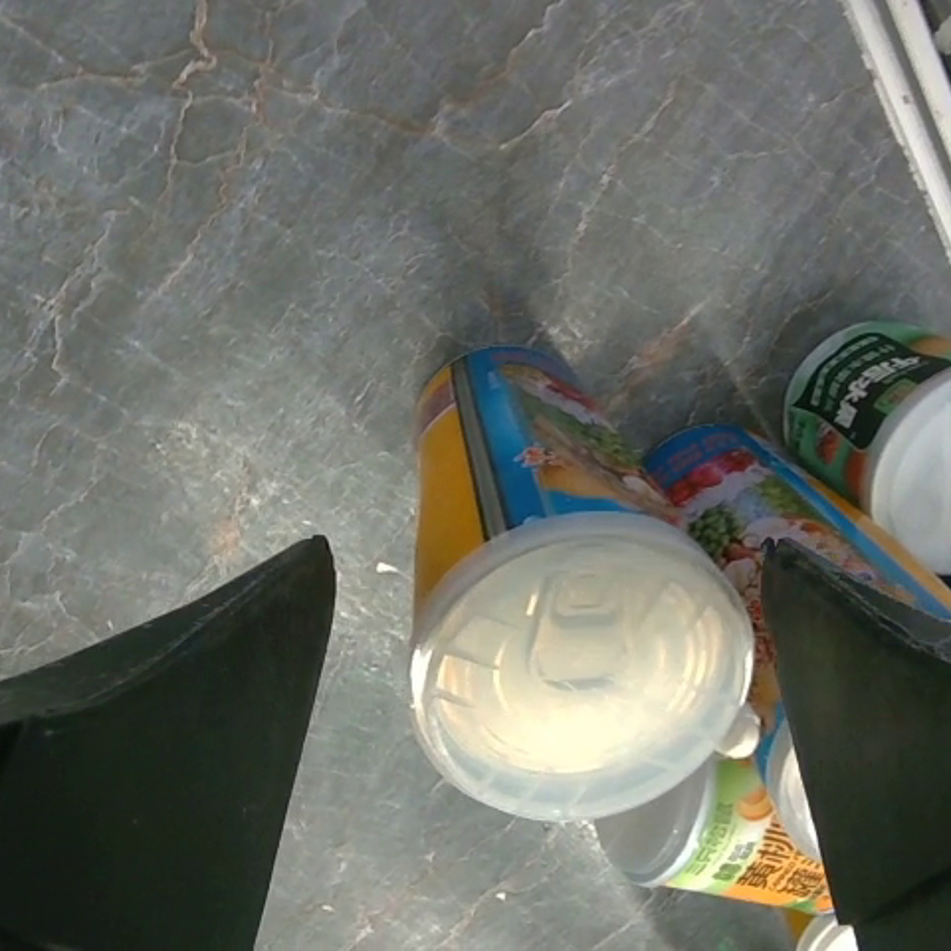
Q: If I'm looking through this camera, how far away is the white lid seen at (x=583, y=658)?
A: About 14.4 centimeters.
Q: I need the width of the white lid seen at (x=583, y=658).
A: About 6.4 centimeters.
